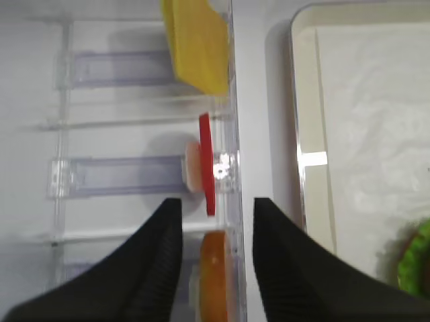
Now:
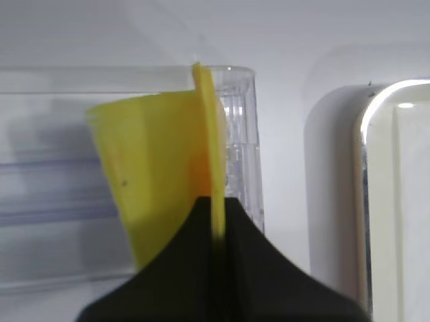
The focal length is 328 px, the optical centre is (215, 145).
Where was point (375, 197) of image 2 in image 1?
[307, 82]
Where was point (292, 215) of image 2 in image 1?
[258, 92]
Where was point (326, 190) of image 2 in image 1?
[278, 78]
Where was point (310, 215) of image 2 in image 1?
[268, 92]
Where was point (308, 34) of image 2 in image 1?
out of view
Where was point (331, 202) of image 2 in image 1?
[281, 85]
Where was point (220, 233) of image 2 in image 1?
on the gripper
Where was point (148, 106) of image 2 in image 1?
out of view
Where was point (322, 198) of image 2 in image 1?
[276, 82]
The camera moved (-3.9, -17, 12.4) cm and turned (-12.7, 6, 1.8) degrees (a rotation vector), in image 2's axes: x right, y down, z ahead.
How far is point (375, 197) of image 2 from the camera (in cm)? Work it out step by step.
In image 1: (307, 82)
Lens distortion: small
With the camera's turn undone = (307, 82) rotated by (12.7, -6, -1.8) degrees = (273, 2)
Shift in y = 2 - 197 = -195 px
Pixels from centre = 2 - 145 = -143 px
Depth = (focal length * move down - pixels from centre * move ahead) / shift = (328 * (-17) - (-143) * 12.4) / (-195) = (-5576 - (-1773.2)) / (-195) = -3802.8 / (-195) = 19.5 cm
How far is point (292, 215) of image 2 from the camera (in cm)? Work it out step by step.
In image 1: (258, 92)
Lens distortion: small
With the camera's turn undone = (258, 92) rotated by (12.7, -6, -1.8) degrees = (222, 13)
Shift in y = 13 - 215 = -202 px
Pixels from centre = 13 - 145 = -132 px
Depth = (focal length * move down - pixels from centre * move ahead) / shift = (328 * (-17) - (-132) * 12.4) / (-202) = (-5576 - (-1636.8)) / (-202) = -3939.2 / (-202) = 19.5 cm
